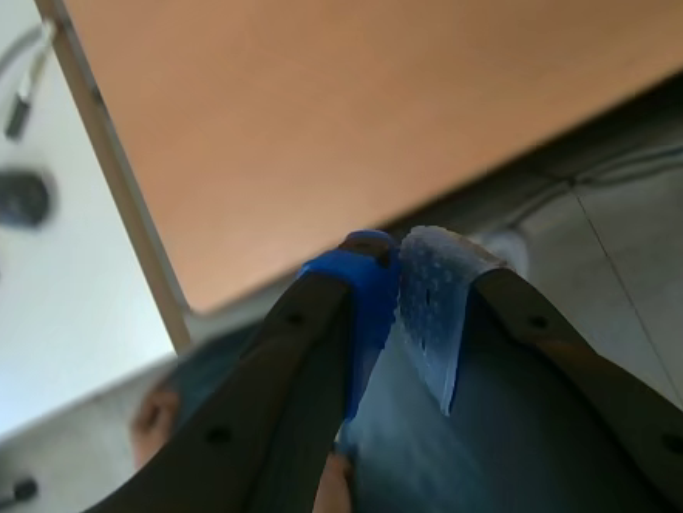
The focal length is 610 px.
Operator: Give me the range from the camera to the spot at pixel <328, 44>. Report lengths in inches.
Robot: Somewhere near 18.0 inches.
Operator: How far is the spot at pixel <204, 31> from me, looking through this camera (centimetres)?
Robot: Approximately 51.0 centimetres.
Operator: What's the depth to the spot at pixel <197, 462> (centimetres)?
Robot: Its depth is about 6.2 centimetres.
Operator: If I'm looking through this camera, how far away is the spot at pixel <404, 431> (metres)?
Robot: About 0.659 metres.
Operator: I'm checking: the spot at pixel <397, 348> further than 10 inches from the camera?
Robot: Yep
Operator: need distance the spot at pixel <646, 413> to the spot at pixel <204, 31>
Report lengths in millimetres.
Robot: About 514 millimetres apart.
